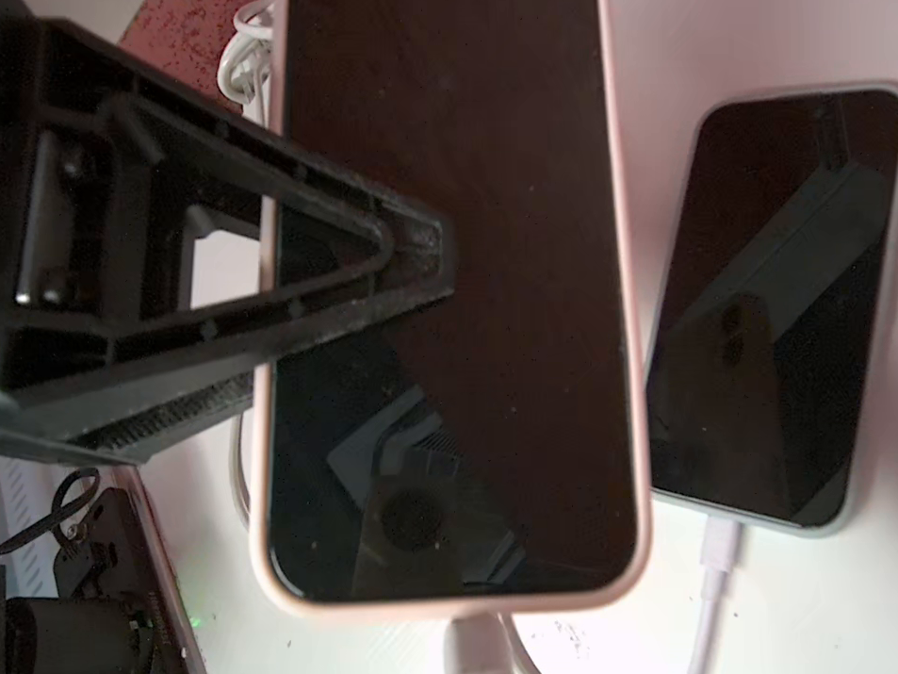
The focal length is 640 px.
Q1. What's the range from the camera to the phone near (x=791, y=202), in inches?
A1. 9.0

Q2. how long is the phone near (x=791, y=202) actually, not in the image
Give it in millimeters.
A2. 148

